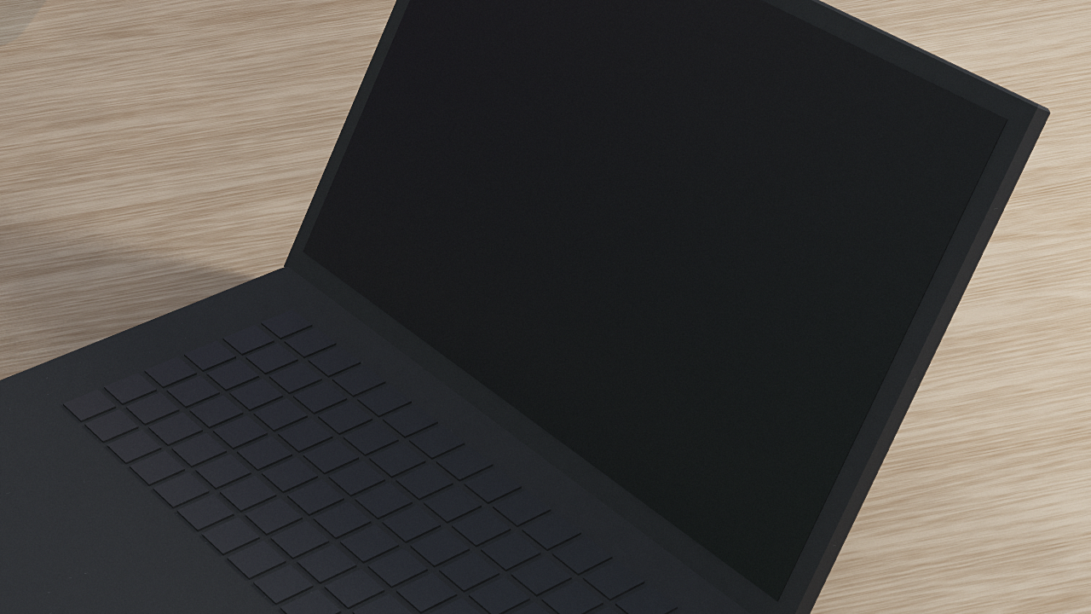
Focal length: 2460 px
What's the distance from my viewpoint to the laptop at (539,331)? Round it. It's roughly 98 centimeters from the lens.
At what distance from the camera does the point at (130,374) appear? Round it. Around 103 centimeters.
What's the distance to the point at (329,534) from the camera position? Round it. Somewhere near 93 centimeters.
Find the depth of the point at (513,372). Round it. Somewhere near 99 centimeters.
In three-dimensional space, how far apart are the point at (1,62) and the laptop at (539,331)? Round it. Roughly 46 centimeters.
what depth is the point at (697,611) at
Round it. Close to 88 centimeters.
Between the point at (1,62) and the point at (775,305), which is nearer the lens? The point at (775,305), I think.
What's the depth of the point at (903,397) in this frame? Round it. The depth is 85 centimeters.
